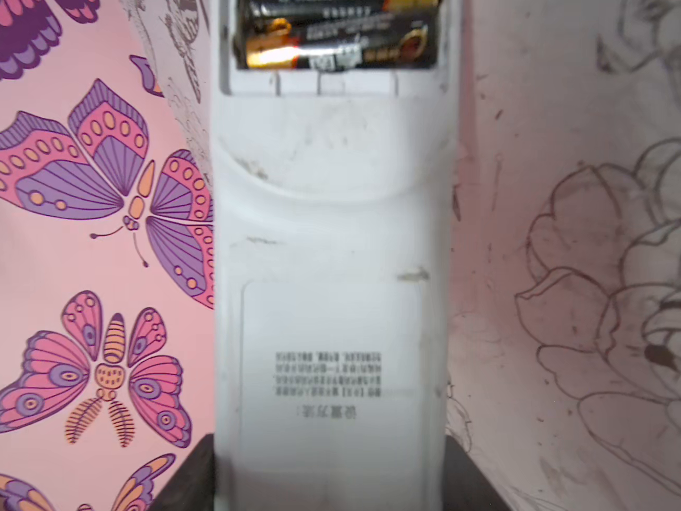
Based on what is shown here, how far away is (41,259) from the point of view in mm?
385

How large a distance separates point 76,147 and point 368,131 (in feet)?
1.460

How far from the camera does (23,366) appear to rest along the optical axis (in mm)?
390

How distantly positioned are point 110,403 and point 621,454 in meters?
0.518

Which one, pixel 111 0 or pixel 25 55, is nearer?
pixel 25 55

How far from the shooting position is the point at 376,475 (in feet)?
0.264

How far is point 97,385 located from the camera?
1.419 ft

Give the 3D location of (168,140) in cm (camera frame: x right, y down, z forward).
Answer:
(-21.7, -13.6, 43.6)

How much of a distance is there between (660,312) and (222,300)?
10.9cm

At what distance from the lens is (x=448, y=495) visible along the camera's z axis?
0.266 feet

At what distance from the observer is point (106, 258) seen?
419mm

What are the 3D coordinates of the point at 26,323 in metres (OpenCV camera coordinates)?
(-0.357, 0.073, 0.387)

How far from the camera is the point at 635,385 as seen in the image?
0.352 feet

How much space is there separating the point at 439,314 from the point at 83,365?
0.493 m

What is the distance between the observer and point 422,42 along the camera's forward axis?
0.079 metres

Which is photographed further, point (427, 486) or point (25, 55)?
point (25, 55)

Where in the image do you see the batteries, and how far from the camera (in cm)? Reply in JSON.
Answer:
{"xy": [335, 20], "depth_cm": 7.9}

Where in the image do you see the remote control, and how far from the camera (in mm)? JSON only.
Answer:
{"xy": [328, 221], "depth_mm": 78}

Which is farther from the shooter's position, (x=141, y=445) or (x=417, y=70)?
(x=141, y=445)
